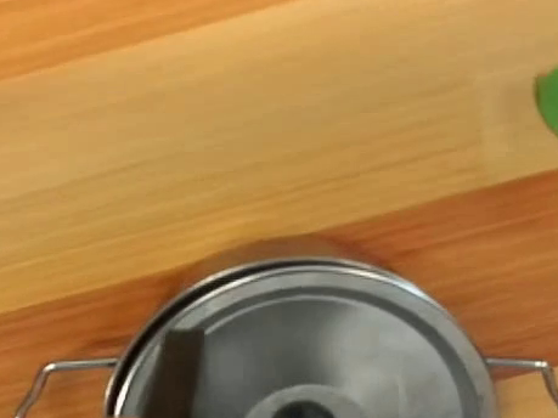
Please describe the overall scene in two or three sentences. The photo shows a wooden surface with lighter and darker bands, viewed from above. A metal pot with a round lid and wire-like side handles sits at the bottom, partly cut off by the frame. Part of a green object is visible at the right edge.
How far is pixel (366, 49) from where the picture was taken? around 227 mm
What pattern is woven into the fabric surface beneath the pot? The surface is wood, not fabric.
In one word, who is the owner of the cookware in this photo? Unknown
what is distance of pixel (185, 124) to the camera around 231 mm
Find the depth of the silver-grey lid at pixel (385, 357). around 222 mm
